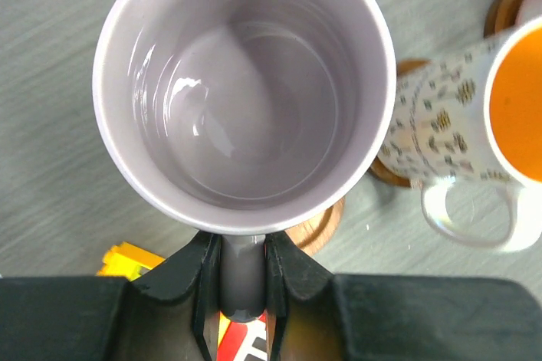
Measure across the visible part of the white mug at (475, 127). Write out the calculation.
Physical size: about 12.4 cm
Opposite edges: (475, 45), (475, 246)
Apparent size = 246 - 45 = 201 px
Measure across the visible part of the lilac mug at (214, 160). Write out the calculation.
Physical size: about 7.7 cm
Opposite edges: (113, 160), (372, 160)
Apparent size = 372 - 113 = 259 px
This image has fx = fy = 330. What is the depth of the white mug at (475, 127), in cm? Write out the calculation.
Distance from the camera = focal length * physical size / apparent size = 330 * 12.4 / 201 = 20.4 cm
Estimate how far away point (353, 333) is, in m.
0.03
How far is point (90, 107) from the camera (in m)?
0.25
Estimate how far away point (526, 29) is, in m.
0.16
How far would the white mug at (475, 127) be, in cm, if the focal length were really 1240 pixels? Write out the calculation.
Distance from the camera = focal length * physical size / apparent size = 1240 * 12.4 / 201 = 76.5 cm
